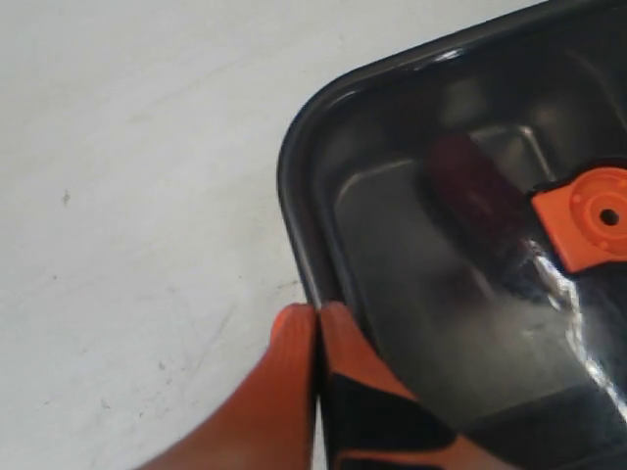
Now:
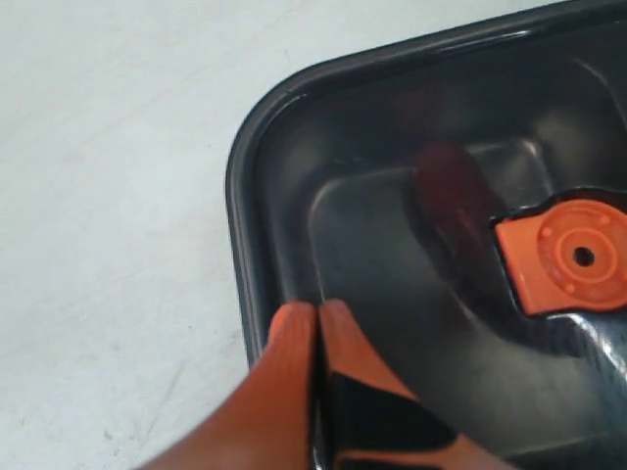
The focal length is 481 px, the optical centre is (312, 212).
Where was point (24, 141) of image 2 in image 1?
[95, 103]
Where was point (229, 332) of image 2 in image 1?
[275, 283]
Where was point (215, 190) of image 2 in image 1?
[267, 158]
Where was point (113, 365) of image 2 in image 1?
[169, 305]
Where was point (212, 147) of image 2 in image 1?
[266, 120]
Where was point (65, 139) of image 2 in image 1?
[132, 103]
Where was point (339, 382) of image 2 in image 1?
on the gripper
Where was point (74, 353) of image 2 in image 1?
[135, 293]
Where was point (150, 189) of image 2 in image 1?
[208, 153]
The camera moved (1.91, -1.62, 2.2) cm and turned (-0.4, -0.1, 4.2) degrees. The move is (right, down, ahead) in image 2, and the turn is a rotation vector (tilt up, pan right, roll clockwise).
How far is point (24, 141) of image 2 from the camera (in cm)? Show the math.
Match in image 1: (95, 103)
Lens distortion: small
Corrected for the turn = (95, 103) rotated by (0.4, 0.1, -4.2) degrees = (88, 116)
Shift in x = 88 - 24 = 64 px
Pixels from centre = 88 - 312 = -224 px
Depth = (focal length * move right - pixels from centre * move ahead) / shift = (481 * 1.91 - (-224) * 2.2) / 64 = (918.71 - (-492.8)) / 64 = 1411.51 / 64 = 22.1 cm
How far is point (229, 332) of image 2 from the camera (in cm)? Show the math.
Match in image 1: (275, 283)
Lens distortion: small
Corrected for the turn = (275, 283) rotated by (0.4, 0.1, -4.2) degrees = (281, 282)
Shift in x = 281 - 229 = 52 px
Pixels from centre = 281 - 312 = -31 px
Depth = (focal length * move right - pixels from centre * move ahead) / shift = (481 * 1.91 - (-31) * 2.2) / 52 = (918.71 - (-68.2)) / 52 = 986.91 / 52 = 19.0 cm
